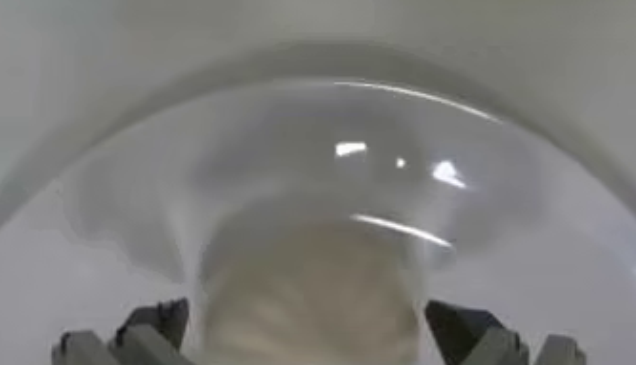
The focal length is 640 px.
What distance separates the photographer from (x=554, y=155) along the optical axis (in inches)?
10.21

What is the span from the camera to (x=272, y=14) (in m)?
0.266

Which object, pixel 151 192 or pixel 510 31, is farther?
pixel 510 31

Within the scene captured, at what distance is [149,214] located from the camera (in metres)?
0.238

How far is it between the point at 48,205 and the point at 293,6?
128 mm

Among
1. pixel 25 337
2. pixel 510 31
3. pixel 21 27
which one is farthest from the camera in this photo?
pixel 510 31

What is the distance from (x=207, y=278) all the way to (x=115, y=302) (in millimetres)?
36

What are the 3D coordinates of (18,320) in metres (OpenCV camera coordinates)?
(-0.109, 0.050, 0.224)

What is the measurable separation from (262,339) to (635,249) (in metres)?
0.155

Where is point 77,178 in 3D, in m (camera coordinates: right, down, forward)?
(-0.089, -0.001, 0.228)

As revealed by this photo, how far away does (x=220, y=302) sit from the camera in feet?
0.807

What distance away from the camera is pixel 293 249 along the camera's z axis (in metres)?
0.249

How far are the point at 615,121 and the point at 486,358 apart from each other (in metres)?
0.154

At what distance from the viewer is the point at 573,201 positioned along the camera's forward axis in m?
0.261

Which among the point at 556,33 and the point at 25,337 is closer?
the point at 25,337

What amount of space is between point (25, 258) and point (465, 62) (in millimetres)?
193

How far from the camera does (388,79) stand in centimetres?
26.9

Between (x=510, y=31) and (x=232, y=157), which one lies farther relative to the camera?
(x=510, y=31)

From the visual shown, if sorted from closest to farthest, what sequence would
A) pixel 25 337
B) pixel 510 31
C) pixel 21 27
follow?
pixel 25 337, pixel 21 27, pixel 510 31

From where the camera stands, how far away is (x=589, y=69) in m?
0.281

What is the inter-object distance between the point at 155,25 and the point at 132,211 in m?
0.079

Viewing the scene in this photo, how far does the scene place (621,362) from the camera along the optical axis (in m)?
0.262

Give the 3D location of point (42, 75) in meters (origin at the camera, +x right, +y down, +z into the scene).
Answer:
(-0.112, -0.043, 0.249)
